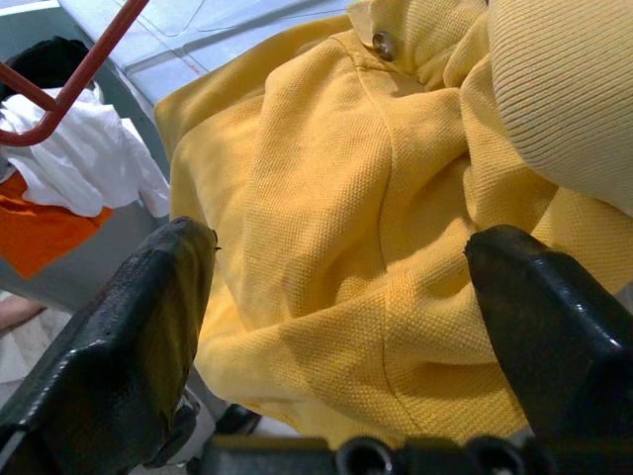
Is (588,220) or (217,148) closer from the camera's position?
(588,220)

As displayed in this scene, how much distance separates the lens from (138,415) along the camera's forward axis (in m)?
0.065

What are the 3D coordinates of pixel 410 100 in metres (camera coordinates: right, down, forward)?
(0.033, -0.046, 0.139)

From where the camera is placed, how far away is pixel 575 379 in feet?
0.215

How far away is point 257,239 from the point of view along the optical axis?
0.419 ft

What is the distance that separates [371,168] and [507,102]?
44 mm

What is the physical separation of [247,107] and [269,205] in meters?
0.072

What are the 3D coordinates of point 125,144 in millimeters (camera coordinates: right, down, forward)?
(-234, -109, 494)

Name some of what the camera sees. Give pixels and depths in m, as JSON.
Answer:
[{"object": "yellow cloth", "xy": [345, 228], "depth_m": 0.117}]

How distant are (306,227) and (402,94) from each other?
0.069 meters

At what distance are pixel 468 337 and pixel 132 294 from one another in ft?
0.240

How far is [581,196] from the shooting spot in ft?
0.317

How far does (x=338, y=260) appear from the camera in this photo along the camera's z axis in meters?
0.113

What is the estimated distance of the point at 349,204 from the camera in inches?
4.76

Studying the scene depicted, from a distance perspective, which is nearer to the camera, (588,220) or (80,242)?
(588,220)

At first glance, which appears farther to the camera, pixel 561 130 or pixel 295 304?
pixel 295 304

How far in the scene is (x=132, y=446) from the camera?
2.59 inches

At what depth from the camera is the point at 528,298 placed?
7.7 centimetres
